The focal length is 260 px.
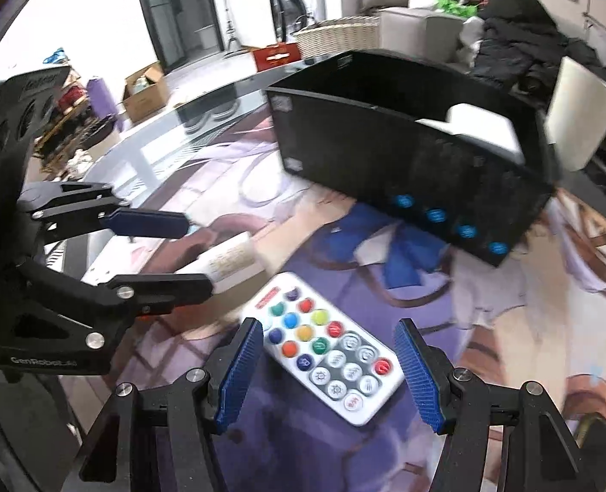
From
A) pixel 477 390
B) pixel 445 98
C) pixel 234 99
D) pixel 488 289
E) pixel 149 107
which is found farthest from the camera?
pixel 149 107

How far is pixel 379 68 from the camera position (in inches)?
7.31

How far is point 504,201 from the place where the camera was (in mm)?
97

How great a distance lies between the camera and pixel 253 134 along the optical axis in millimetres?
247

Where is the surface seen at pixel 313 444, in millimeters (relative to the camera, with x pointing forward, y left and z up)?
(97, -3, -92)

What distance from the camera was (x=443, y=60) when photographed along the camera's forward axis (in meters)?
0.60

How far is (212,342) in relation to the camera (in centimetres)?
13.3

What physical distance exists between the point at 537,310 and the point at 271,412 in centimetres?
16.6

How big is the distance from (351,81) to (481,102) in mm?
116

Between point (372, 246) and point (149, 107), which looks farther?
point (149, 107)

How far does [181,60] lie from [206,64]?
59.5cm

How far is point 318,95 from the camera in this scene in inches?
5.04

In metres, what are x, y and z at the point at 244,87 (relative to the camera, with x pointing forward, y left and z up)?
(0.369, 0.101, 0.260)

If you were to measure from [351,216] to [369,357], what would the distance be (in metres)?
0.09

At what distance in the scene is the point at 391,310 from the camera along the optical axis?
0.13 metres

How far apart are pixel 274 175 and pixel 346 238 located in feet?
0.27

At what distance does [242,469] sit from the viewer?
92mm

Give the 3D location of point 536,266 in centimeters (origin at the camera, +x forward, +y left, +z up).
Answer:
(12.5, -15.6, -1.2)

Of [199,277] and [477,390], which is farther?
[199,277]

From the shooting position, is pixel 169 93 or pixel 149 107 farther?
pixel 169 93

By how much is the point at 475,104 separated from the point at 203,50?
357.8 cm

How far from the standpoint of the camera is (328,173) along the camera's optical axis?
0.17 meters

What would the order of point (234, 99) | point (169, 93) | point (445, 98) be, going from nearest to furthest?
point (445, 98) → point (234, 99) → point (169, 93)
